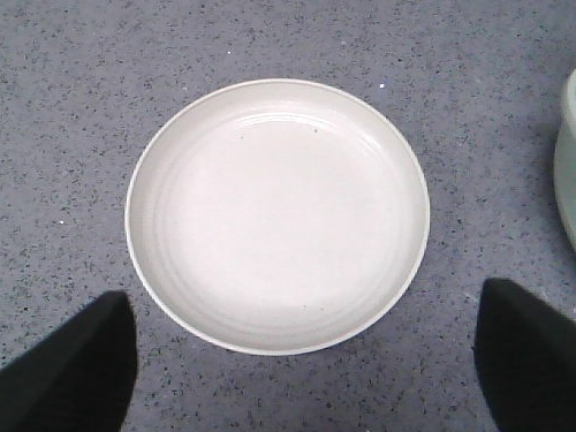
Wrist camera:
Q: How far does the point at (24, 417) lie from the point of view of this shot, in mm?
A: 76mm
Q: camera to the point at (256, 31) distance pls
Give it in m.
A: 0.463m
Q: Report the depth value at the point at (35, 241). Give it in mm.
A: 387mm
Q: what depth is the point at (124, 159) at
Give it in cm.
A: 41.3cm
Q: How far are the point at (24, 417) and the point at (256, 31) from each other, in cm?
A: 42.5cm
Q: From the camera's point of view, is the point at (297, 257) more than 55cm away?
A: Nope
